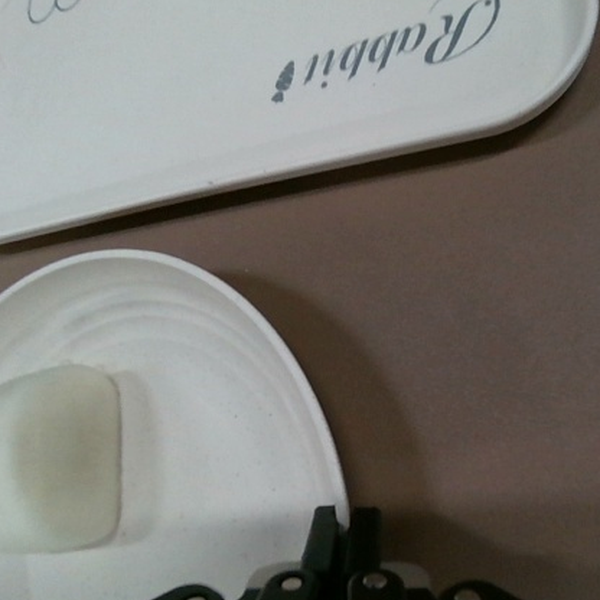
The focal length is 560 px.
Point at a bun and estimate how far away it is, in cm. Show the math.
Pixel: (38, 456)
Edges: (36, 372), (36, 553)
Size in the image = 553 − 372 = 181 px
Actual size ≈ 5.8 cm
Distance from the camera = focal length × actual size / size in the image = 560 × 5.8 / 181 = 17.9 cm
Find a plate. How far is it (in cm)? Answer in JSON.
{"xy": [206, 406], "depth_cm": 19.0}
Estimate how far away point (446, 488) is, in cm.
16.2
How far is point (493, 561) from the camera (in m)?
0.15
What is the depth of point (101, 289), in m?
0.20
